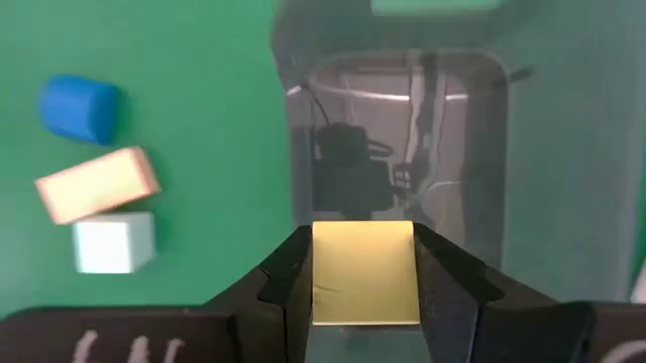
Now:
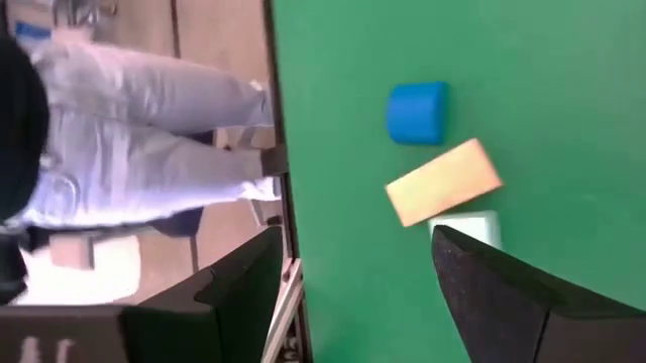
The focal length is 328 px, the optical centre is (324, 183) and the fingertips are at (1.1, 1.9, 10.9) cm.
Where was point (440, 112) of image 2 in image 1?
[105, 113]
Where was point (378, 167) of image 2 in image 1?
[29, 159]
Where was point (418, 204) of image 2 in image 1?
[73, 203]
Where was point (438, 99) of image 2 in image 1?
[103, 101]
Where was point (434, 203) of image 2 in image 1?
[90, 203]
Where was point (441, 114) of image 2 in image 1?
[106, 114]
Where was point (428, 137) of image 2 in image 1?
[87, 137]
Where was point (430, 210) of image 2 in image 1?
[85, 209]
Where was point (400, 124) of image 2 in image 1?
[57, 117]
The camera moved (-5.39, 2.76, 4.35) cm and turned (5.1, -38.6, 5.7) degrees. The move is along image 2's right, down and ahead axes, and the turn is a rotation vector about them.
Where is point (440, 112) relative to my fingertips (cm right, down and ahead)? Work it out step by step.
In image 1: (105, 113)
Lens distortion: small
With the camera's turn undone = (105, 113) rotated by (-5.1, 38.6, -5.7) degrees = (349, 161)
Shift in x = 349 - 440 = -91 px
Pixels from centre = 349 - 324 = 25 px
Depth = (focal length * move right - pixels from centre * move ahead) / shift = (328 * (-5.39) - 25 * 4.35) / (-91) = (-1767.92 - 108.75) / (-91) = -1876.67 / (-91) = 20.6 cm
Right of the camera = (x - centre x) * depth / focal length = (440 - 324) * 20.6 / 328 = 7.3 cm
Down from the camera = (y - centre y) * depth / focal length = (112 - 183) * 20.6 / 328 = -4.5 cm
Offset = (right, down, depth) - fingertips = (7.3, -4.5, 20.6) - (1.1, 1.9, 10.9) = (6.2, -6.4, 9.7) cm
Between the fingers? no
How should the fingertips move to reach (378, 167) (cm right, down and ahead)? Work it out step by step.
In image 1: (29, 159)
Lens distortion: small
With the camera's turn undone = (29, 159) rotated by (-5.1, 38.6, -5.7) degrees = (305, 204)
Shift in x = 305 - 378 = -73 px
Pixels from centre = 305 - 324 = -19 px
Depth = (focal length * move right - pixels from centre * move ahead) / shift = (328 * (-5.39) - (-19) * 4.35) / (-73) = (-1767.92 - (-82.65)) / (-73) = -1685.27 / (-73) = 23.1 cm
Right of the camera = (x - centre x) * depth / focal length = (378 - 324) * 23.1 / 328 = 3.8 cm
Down from the camera = (y - centre y) * depth / focal length = (167 - 183) * 23.1 / 328 = -1.1 cm
Offset = (right, down, depth) - fingertips = (3.8, -1.1, 23.1) - (1.1, 1.9, 10.9) = (2.7, -3.0, 12.2) cm
Between the fingers? no
